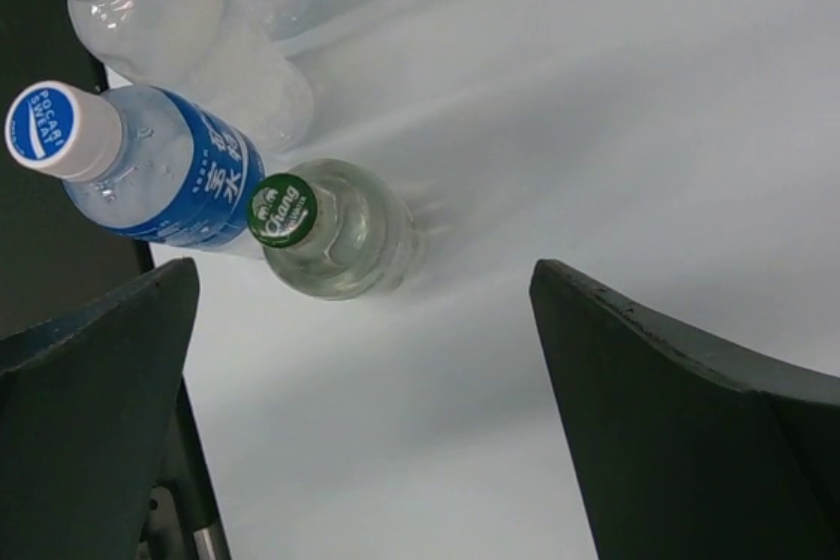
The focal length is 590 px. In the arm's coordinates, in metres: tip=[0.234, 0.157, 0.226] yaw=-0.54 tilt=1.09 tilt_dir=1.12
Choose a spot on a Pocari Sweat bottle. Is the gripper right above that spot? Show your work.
Pocari Sweat bottle: pixel (159, 171)
Where the gripper would land: (429, 296)
Offset right in the picture ≈ -0.086 m
Offset up in the picture ≈ 0.043 m
Picture right, in the arm's axes = (cos(yaw), sin(yaw)) = (cos(-0.54), sin(-0.54)) = (0.858, -0.514)
Picture up, in the arm's axes = (-sin(yaw), cos(yaw)) = (0.514, 0.858)
Move = offset right * picture right + offset up * picture up = -0.086 * (0.858, -0.514) + 0.043 * (0.514, 0.858) = (-0.052, 0.081) m
New position = tip + move = (0.234, 0.157) + (-0.052, 0.081) = (0.182, 0.238) m
Length of the move = sqrt((-0.052)^2 + 0.081^2) = 0.096 m
Lined up (within 0.02 m)? 0.096 >= 0.02, so no
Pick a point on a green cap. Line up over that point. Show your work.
Green cap: pixel (282, 208)
Where the gripper would land: (429, 296)
Offset right in the picture ≈ -0.037 m
Offset up in the picture ≈ 0.027 m
Picture right, in the arm's axes = (cos(yaw), sin(yaw)) = (cos(-0.54), sin(-0.54)) = (0.858, -0.514)
Picture up, in the arm's axes = (-sin(yaw), cos(yaw)) = (0.514, 0.858)
Move = offset right * picture right + offset up * picture up = -0.037 * (0.858, -0.514) + 0.027 * (0.514, 0.858) = (-0.018, 0.042) m
New position = tip + move = (0.234, 0.157) + (-0.018, 0.042) = (0.216, 0.199) m
Length of the move = sqrt((-0.018)^2 + 0.042^2) = 0.046 m
Lined up already (within 0.02 m)? 0.046 >= 0.02, so no
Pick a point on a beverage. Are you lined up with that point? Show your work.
Beverage: pixel (148, 9)
Where the gripper would land: (429, 296)
Offset right in the picture ≈ -0.095 m
Offset up in the picture ≈ 0.110 m
Picture right, in the arm's axes = (cos(yaw), sin(yaw)) = (cos(-0.54), sin(-0.54)) = (0.858, -0.514)
Picture up, in the arm's axes = (-sin(yaw), cos(yaw)) = (0.514, 0.858)
Move = offset right * picture right + offset up * picture up = -0.095 * (0.858, -0.514) + 0.110 * (0.514, 0.858) = (-0.025, 0.143) m
New position = tip + move = (0.234, 0.157) + (-0.025, 0.143) = (0.209, 0.300) m
Length of the move = sqrt((-0.025)^2 + 0.143^2) = 0.145 m
Lined up (within 0.02 m)? 0.145 >= 0.02, so no
